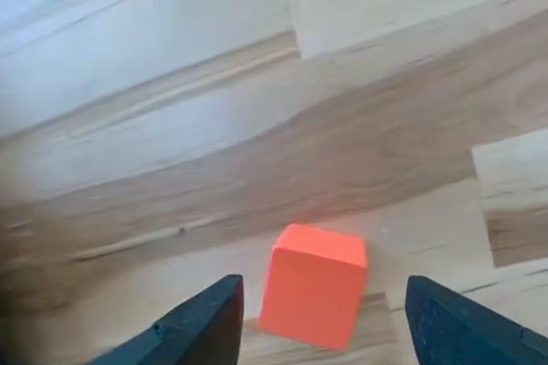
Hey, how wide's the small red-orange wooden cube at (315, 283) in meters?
0.029 meters
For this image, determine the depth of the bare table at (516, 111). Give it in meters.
0.131 meters
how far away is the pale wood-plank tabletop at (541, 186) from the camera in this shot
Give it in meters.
0.135 meters
